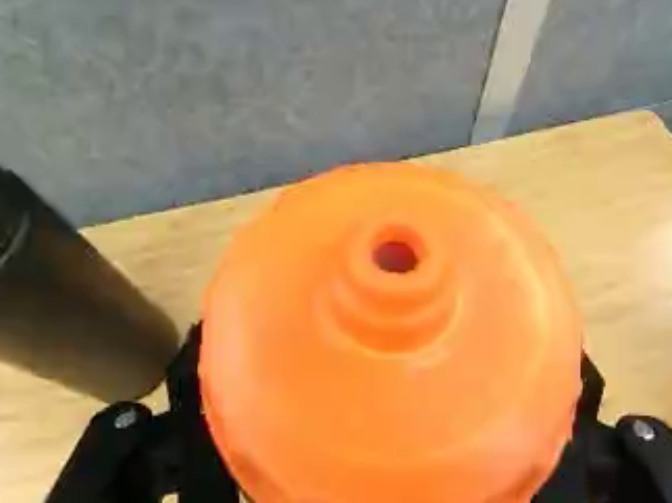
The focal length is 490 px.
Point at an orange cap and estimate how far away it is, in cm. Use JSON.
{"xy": [390, 366], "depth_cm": 7.3}
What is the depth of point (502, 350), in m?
0.08
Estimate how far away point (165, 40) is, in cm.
34.8
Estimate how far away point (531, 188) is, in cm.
48.2
